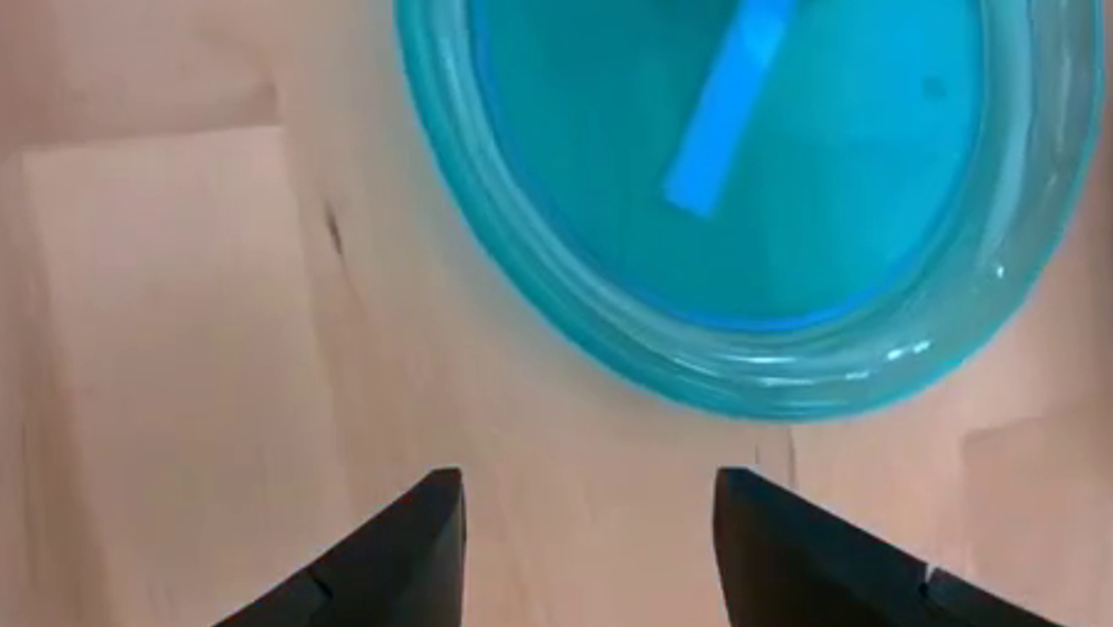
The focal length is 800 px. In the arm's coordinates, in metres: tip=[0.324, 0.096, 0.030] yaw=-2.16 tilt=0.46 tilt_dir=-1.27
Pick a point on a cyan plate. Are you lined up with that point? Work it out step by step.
Cyan plate: at (741, 137)
Spot straight below the gripper: (501, 449)
Gap right in the image ≈ 0.053 m
Gap up in the image ≈ 0.066 m
Image right, in the arm's axes = (cos(yaw), sin(yaw)) = (cos(-2.16), sin(-2.16)) = (-0.556, -0.831)
Image up, in the arm's axes = (-sin(yaw), cos(yaw)) = (0.831, -0.556)
Move = gap right * image right + gap up * image up = 0.053 * (-0.556, -0.831) + 0.066 * (0.831, -0.556) = (0.025, -0.081) m
Goal = tip + move = (0.324, 0.096) + (0.025, -0.081) = (0.349, 0.015) m
Length of the move = sqrt(0.025^2 + (-0.081)^2) = 0.085 m
Lined up (within 0.02 m)? 0.085 >= 0.02, so no
